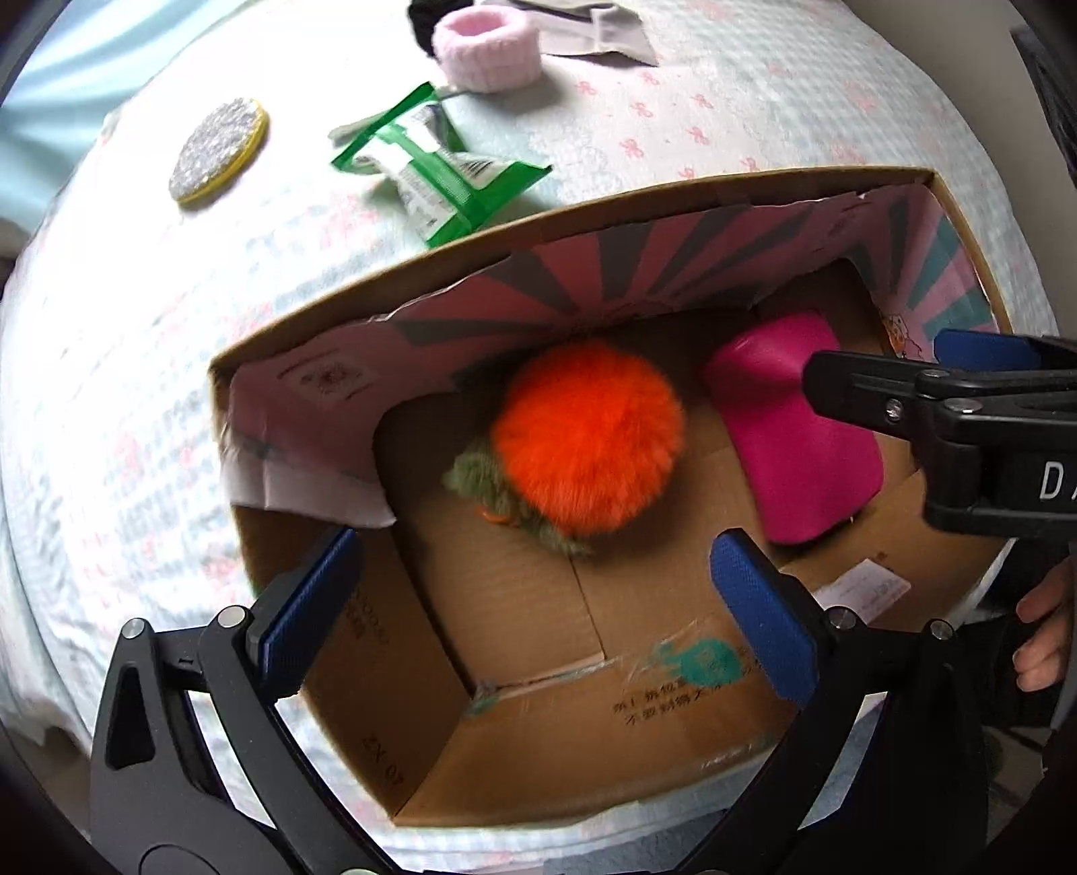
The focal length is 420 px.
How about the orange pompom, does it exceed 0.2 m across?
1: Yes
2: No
2
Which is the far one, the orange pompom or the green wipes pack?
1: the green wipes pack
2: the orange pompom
1
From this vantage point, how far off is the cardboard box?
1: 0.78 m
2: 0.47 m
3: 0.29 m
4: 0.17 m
4
